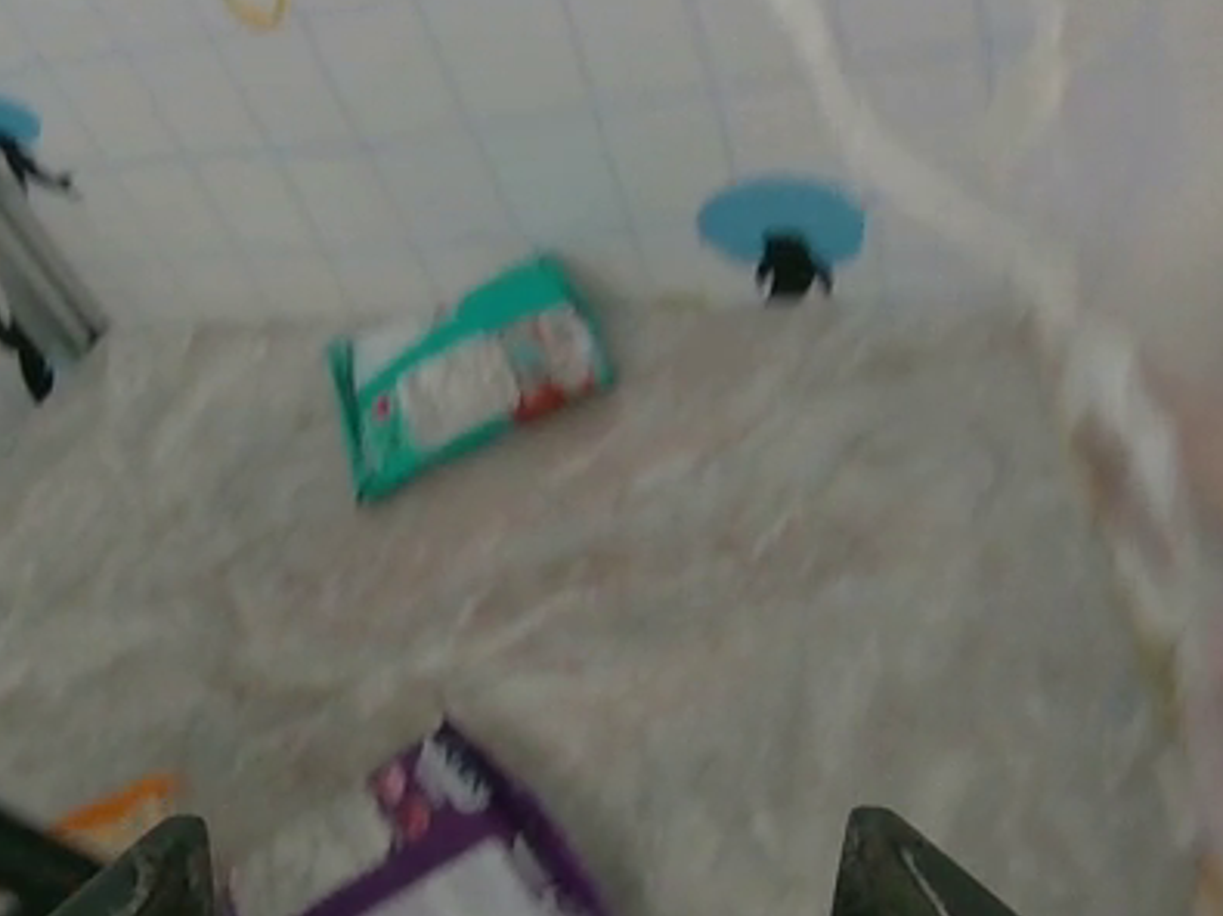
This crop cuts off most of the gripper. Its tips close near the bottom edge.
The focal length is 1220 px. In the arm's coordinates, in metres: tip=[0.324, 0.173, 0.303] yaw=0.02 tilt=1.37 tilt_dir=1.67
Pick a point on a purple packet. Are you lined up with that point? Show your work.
Purple packet: pixel (431, 911)
Going straight down, the gripper lands: below the image
Offset right in the image: about -0.134 m
Offset up in the image: about 0.163 m
Image right, in the arm's axes = (cos(yaw), sin(yaw)) = (cos(0.02), sin(0.02)) = (1.000, 0.020)
Image up, in the arm's axes = (-sin(yaw), cos(yaw)) = (-0.020, 1.000)
Move = offset right * image right + offset up * image up = -0.134 * (1.000, 0.020) + 0.163 * (-0.020, 1.000) = (-0.137, 0.160) m
New position = tip + move = (0.324, 0.173) + (-0.137, 0.160) = (0.187, 0.333) m
Distance to move = sqrt((-0.137)^2 + 0.160^2) = 0.211 m
Lined up (within 0.02 m)? 0.211 >= 0.02, so no
